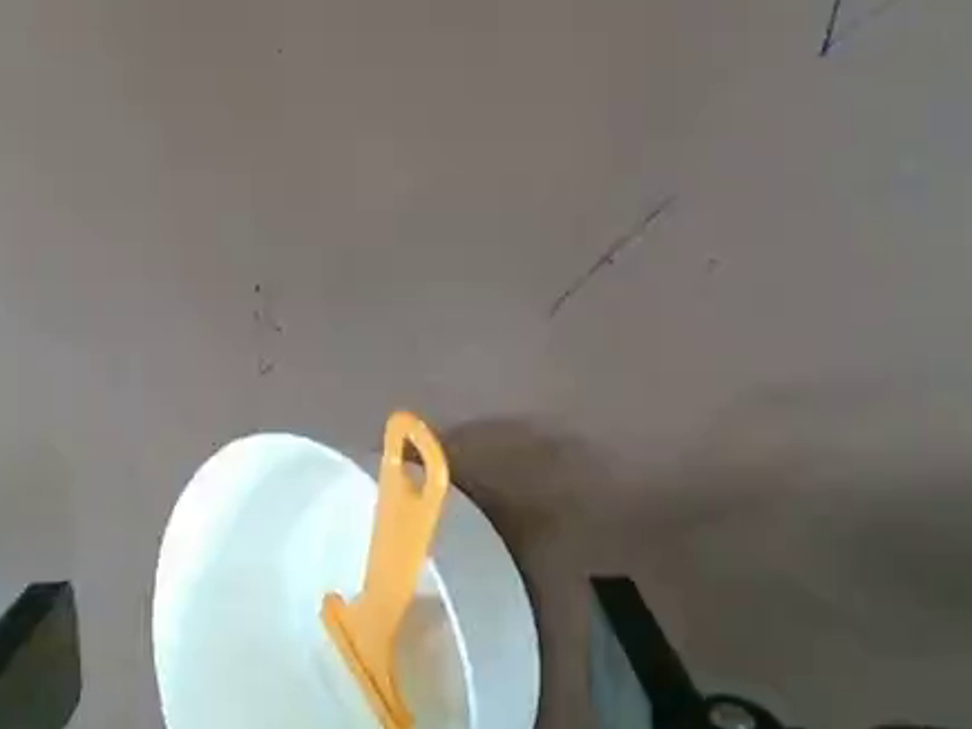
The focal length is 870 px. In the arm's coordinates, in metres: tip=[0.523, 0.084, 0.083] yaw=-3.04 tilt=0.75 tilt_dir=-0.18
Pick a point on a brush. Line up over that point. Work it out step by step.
Brush: at (389, 569)
Where the gripper would land: (578, 515)
Error right in the image ≈ -0.025 m
Error up in the image ≈ -0.009 m
Image right, in the arm's axes = (cos(yaw), sin(yaw)) = (cos(-3.04), sin(-3.04)) = (-0.995, -0.101)
Image up, in the arm's axes = (-sin(yaw), cos(yaw)) = (0.101, -0.995)
Move = error right · image right + error up · image up = -0.025 · (-0.995, -0.101) + (-0.009) · (0.101, -0.995) = (0.024, 0.011) m
Goal = tip + move = (0.523, 0.084) + (0.024, 0.011) = (0.547, 0.095) m
Length of the move = √(0.024² + 0.011²) = 0.026 m
Lined up already (within 0.02 m)? 0.026 ≥ 0.02, so no
